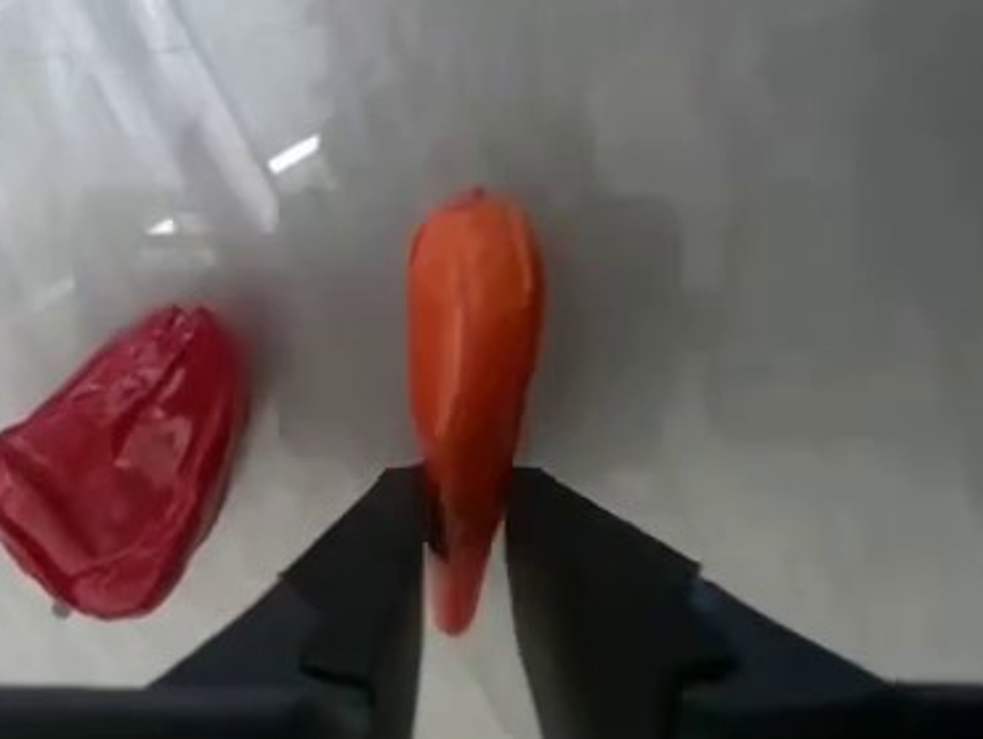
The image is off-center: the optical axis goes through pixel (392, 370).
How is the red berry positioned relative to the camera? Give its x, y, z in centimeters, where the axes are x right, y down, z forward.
[-3.2, 1.0, 10.2]
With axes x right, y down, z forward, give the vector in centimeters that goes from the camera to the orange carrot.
[0.9, 0.1, 9.5]
